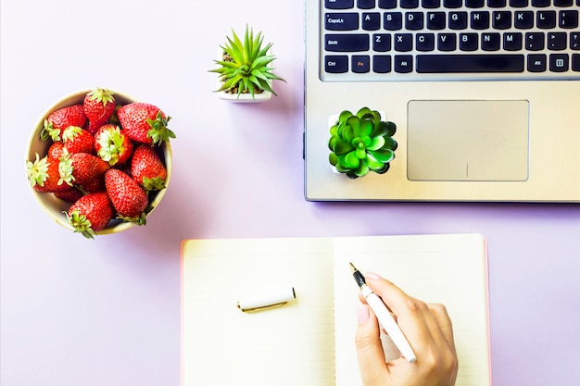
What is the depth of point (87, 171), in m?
0.486
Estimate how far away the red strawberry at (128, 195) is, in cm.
49.9
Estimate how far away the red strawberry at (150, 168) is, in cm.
50.9
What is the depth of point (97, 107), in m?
0.508
